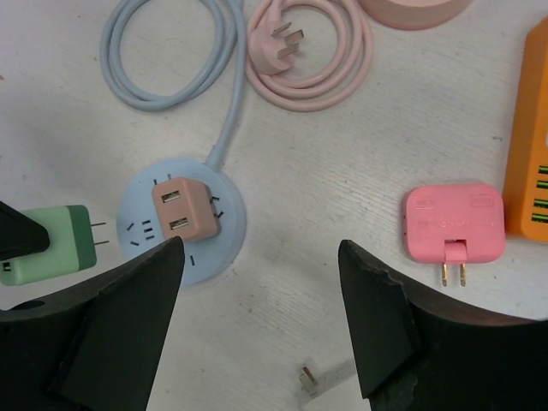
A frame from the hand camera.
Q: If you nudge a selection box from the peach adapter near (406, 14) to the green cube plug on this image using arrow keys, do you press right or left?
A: left
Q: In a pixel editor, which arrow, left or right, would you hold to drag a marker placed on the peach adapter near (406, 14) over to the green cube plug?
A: left
